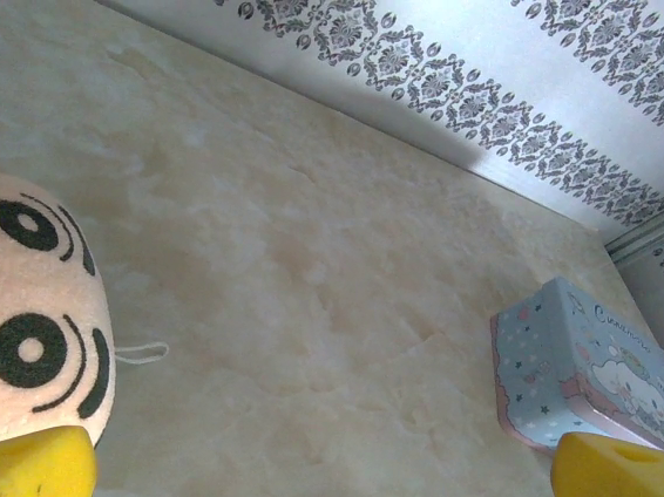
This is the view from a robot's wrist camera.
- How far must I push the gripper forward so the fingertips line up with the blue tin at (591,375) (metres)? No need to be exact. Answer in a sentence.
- In the gripper's forward direction, the gap from the tips to the blue tin at (591,375) measures 0.21 metres.
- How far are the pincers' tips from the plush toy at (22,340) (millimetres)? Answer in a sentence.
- Measured at the fingertips, my distance to the plush toy at (22,340) is 100 millimetres.
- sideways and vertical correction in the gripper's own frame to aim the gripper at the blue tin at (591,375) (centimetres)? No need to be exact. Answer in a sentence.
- In the gripper's frame, pointing the fingers straight at the blue tin at (591,375) calls for a shift of 20 centimetres right and 14 centimetres down.
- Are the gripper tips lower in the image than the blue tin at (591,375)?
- Yes.
